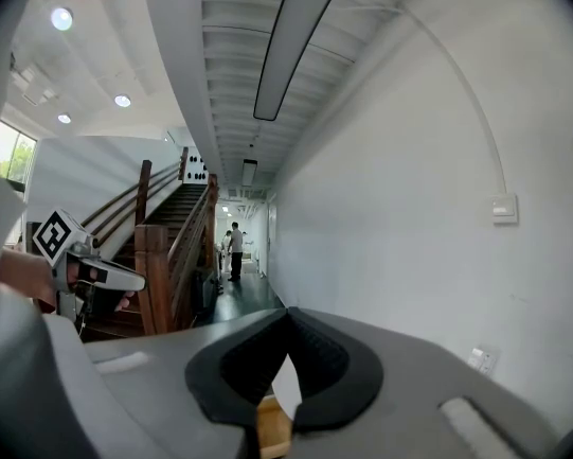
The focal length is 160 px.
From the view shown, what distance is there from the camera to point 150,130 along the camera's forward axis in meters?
3.958

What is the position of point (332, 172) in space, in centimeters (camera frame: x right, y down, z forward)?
(38.0, -47.9, 128.3)

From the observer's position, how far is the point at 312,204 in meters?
1.622

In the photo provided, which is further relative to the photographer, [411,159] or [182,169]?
[182,169]

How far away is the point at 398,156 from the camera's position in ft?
2.204

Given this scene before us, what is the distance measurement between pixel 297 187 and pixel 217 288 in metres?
2.582

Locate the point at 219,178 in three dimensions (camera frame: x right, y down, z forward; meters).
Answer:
(-1.396, -1.065, 3.164)

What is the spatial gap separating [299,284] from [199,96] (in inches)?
85.83

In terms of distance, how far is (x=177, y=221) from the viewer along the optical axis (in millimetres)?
2701

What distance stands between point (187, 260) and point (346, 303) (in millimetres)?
1620

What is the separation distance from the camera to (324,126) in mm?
1376

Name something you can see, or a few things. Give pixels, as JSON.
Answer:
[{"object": "wooden drawer", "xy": [272, 426]}]

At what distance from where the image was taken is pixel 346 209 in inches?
43.01

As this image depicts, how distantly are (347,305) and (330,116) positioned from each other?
156.6 cm

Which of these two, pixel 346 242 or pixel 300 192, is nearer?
pixel 346 242

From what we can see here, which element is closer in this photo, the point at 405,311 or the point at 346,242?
the point at 405,311

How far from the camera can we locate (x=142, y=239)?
764 millimetres

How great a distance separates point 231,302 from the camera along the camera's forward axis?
265.9cm
